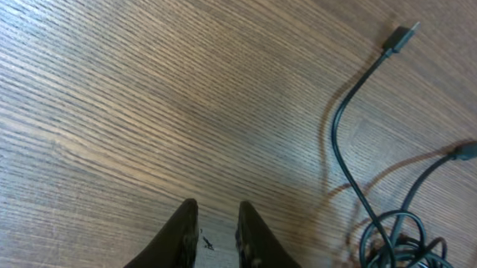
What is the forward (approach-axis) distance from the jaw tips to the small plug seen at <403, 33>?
0.113 meters
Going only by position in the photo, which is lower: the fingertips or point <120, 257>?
point <120, 257>
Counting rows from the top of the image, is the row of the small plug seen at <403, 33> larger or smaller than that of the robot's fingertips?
smaller
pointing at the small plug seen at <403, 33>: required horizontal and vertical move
0.120 meters right / 0.045 meters up
